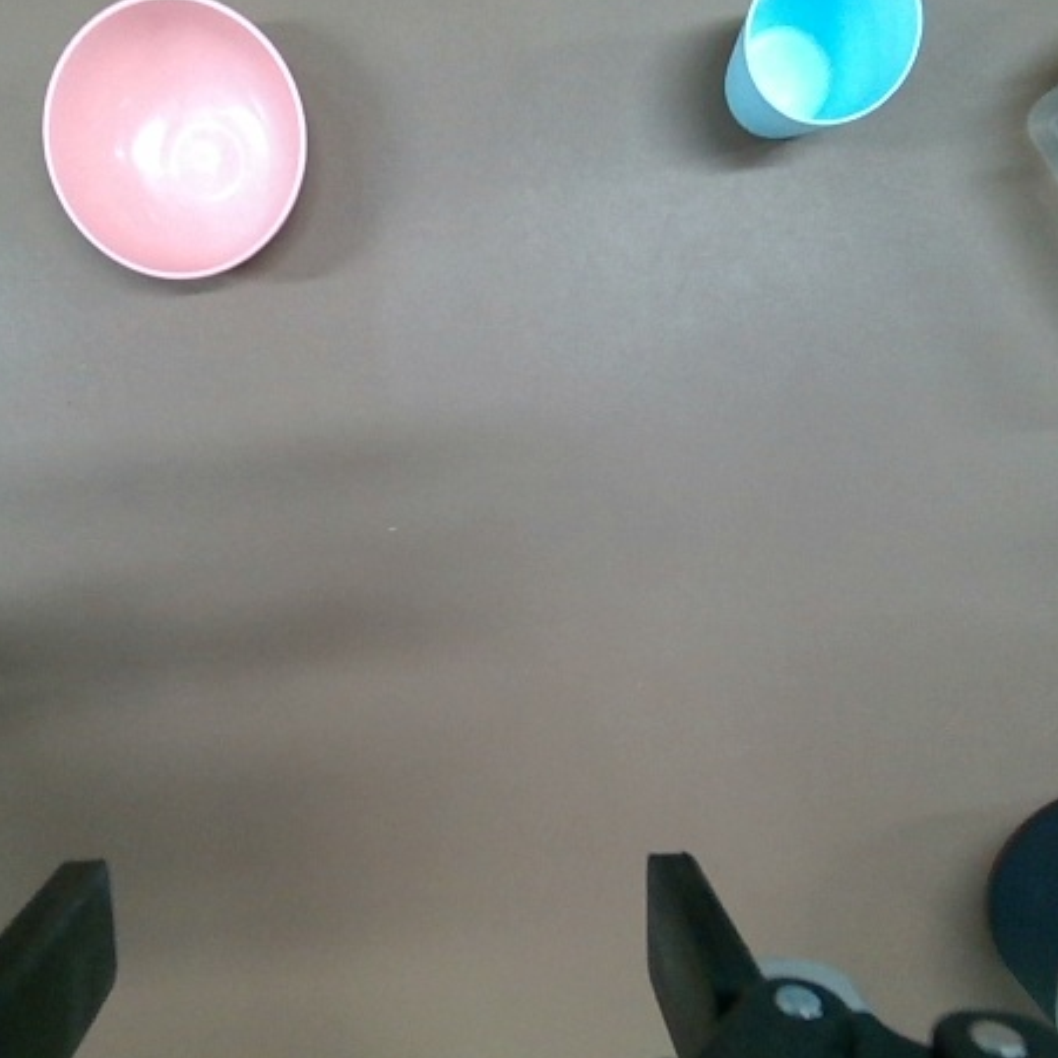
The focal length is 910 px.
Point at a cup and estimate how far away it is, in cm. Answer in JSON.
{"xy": [826, 45], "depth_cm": 46.0}
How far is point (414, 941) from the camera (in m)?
0.605
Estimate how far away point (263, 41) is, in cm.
44.4
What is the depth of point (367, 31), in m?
0.480
